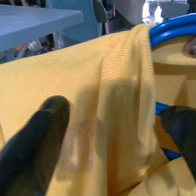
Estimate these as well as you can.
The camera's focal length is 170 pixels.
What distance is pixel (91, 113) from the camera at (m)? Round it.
0.12 m
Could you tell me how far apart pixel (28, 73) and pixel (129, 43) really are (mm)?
88 mm
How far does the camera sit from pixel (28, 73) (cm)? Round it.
14 cm
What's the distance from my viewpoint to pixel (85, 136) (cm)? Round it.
13 cm
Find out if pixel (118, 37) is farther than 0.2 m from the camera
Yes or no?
no
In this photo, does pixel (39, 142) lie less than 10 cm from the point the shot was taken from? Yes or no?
yes
